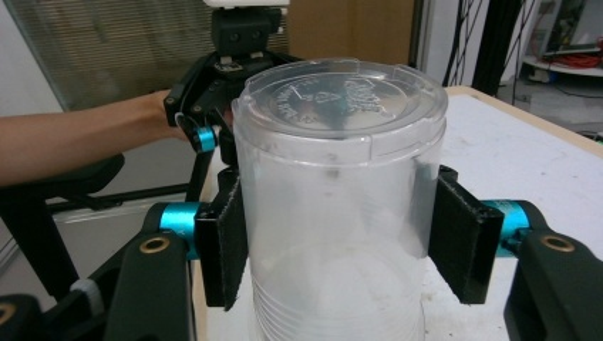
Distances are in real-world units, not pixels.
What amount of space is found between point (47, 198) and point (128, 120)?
16.9 cm

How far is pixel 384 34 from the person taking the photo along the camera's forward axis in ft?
5.785

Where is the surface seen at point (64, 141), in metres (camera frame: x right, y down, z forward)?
(-0.262, -0.033, 0.340)

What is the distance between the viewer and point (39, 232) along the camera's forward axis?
1.514ft

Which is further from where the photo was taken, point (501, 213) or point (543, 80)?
point (543, 80)

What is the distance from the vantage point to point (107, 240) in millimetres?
1067

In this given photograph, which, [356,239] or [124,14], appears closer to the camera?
[356,239]

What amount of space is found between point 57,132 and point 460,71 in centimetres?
132.9

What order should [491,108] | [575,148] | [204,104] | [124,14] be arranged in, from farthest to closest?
1. [124,14]
2. [491,108]
3. [575,148]
4. [204,104]

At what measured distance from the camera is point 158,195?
3.949 ft

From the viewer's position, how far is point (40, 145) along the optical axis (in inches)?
13.35

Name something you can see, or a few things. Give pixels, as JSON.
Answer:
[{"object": "clear cup", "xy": [340, 192]}]

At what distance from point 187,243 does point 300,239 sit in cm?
2.8

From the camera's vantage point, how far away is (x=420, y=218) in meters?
0.083

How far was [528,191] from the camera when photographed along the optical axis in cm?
35.3

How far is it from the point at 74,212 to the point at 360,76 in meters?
1.437

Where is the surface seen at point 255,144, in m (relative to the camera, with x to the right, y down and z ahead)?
(-0.011, -0.006, 0.072)

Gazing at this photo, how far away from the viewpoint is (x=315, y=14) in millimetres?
1661
